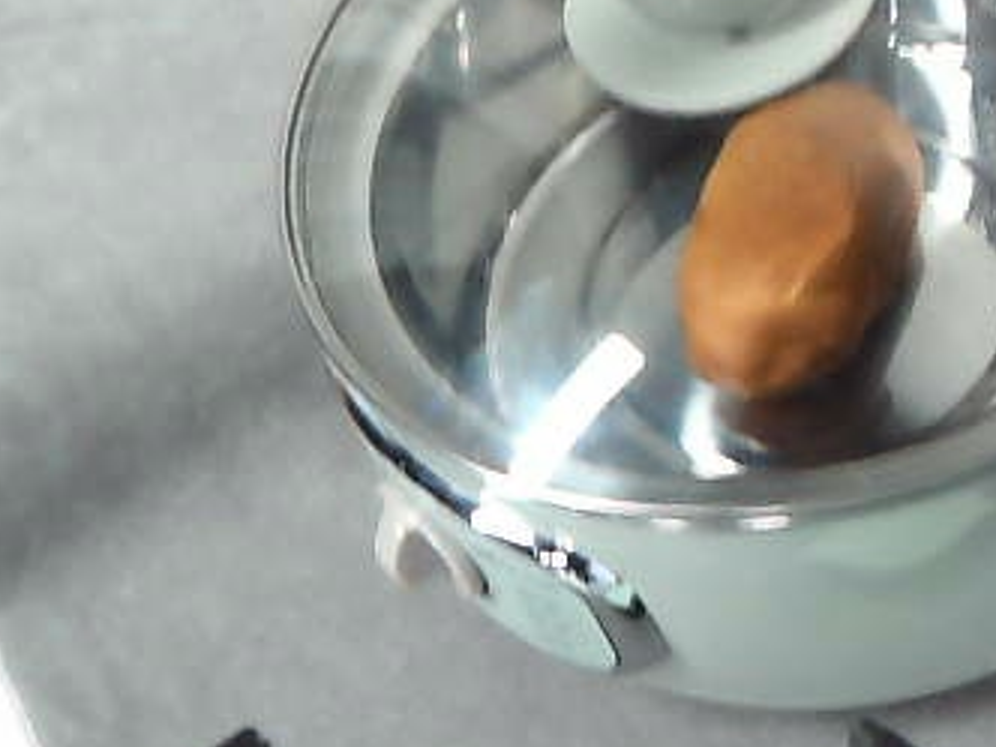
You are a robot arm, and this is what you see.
Input: I'd like the real length of the orange-brown potato at [799, 241], please.
Output: About 3.6 inches.
Input: What's the camera depth reading for the orange-brown potato at [799, 241]?
Output: About 13.5 inches.
